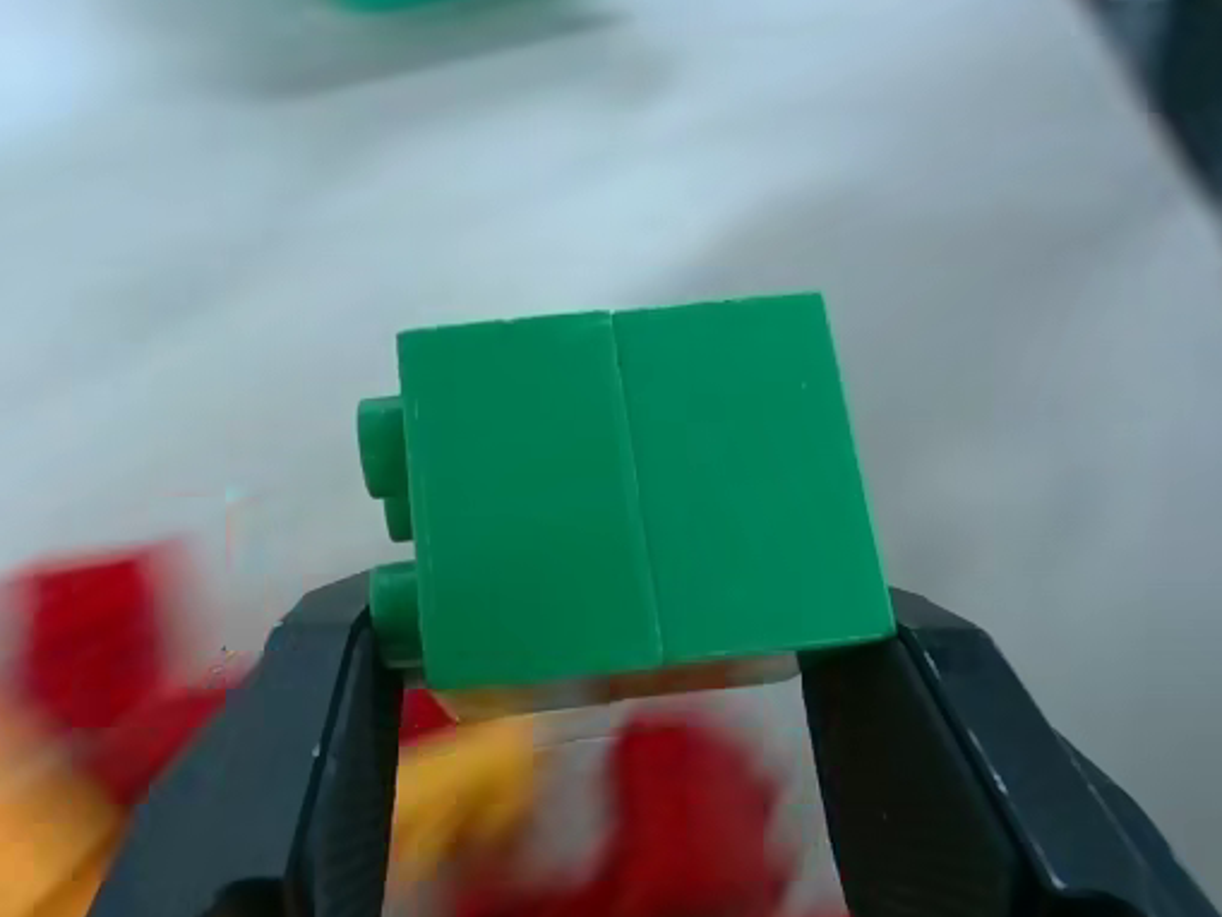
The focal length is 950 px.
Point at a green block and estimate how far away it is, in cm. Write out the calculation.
Location: (759, 534)
Opposite edges: (641, 492), (855, 459)
Size in pixels = sqrt((855 - 641)**2 + (492 - 459)**2) = 217 px
Physical size ~ 2.0 cm
Depth = focal length * physical size / size in pixels = 950 * 2.0 / 217 = 8.8 cm
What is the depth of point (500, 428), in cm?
8.3
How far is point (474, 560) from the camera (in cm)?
8.0
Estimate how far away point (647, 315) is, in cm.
8.7
